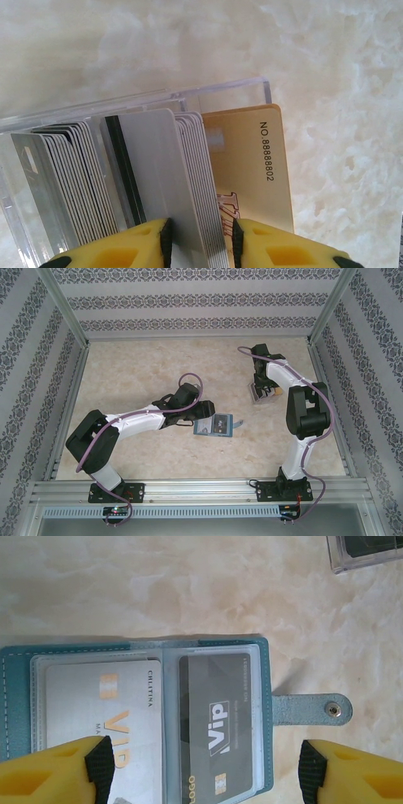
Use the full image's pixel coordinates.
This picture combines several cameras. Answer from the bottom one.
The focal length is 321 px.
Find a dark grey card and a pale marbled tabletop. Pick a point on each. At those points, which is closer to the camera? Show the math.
Dark grey card: pixel (213, 733), depth ≈ 18.2 cm
Pale marbled tabletop: pixel (113, 537), depth ≈ 16.2 cm
Comparison: 16.2 < 18.2
Answer: pale marbled tabletop
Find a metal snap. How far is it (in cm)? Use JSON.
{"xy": [334, 710], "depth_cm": 21.6}
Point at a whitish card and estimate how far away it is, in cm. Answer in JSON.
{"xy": [104, 707], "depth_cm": 14.5}
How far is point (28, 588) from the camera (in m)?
0.139
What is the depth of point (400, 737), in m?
0.346
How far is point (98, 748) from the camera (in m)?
0.083
